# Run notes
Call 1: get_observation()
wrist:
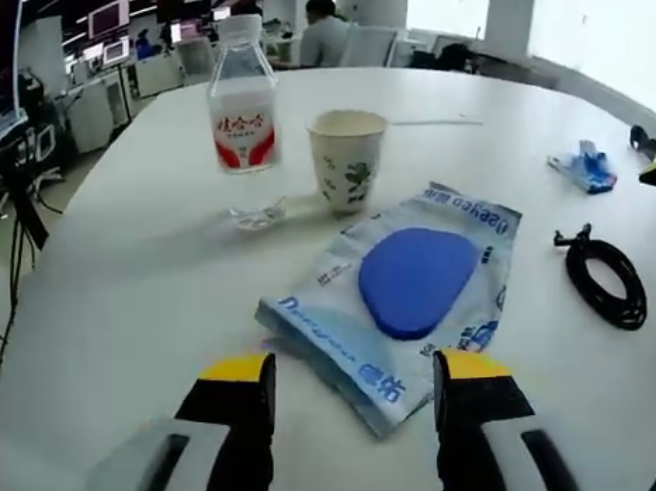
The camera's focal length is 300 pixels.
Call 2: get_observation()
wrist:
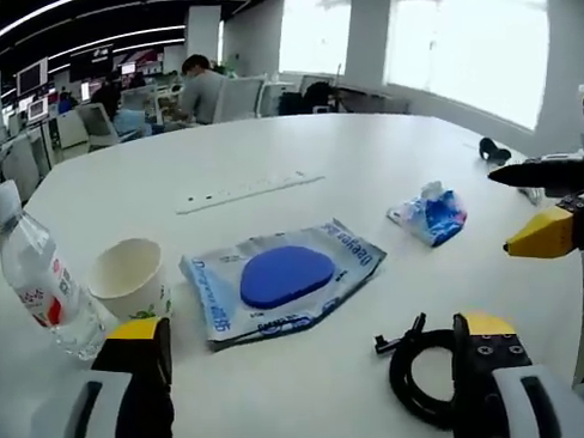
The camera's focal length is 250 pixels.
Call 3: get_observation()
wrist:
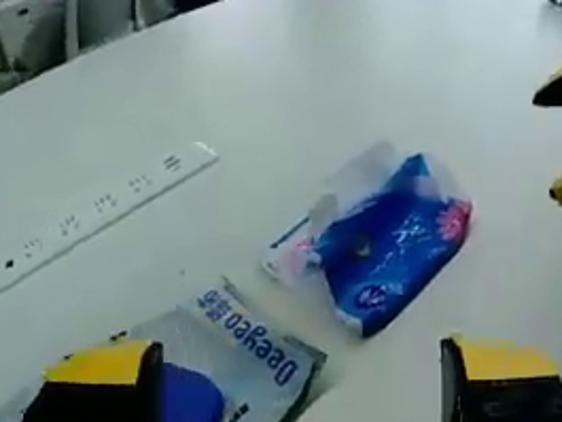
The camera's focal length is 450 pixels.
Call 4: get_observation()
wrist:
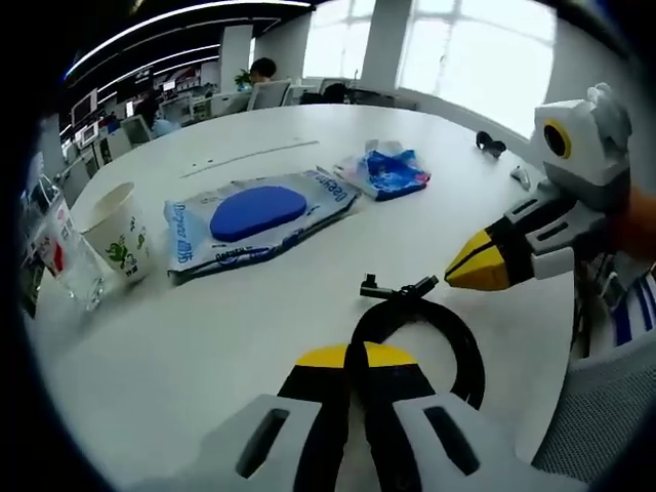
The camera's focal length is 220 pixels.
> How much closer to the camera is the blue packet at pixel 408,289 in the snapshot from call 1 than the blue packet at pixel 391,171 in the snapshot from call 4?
12.7 cm
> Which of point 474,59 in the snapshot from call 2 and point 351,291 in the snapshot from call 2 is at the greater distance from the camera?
point 474,59 in the snapshot from call 2
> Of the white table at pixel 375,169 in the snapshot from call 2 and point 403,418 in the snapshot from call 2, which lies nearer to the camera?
point 403,418 in the snapshot from call 2
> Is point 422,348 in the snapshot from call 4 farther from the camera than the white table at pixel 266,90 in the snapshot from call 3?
no
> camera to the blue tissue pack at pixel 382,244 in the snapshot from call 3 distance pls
30.7 cm
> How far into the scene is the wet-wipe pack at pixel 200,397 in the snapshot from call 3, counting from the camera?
23.8 cm
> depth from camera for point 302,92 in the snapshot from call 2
264.7 cm
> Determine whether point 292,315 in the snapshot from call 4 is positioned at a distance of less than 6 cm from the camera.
no
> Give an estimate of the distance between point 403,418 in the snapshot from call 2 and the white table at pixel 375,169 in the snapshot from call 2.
52.1 cm
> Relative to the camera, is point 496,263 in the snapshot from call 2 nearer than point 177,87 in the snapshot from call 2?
yes
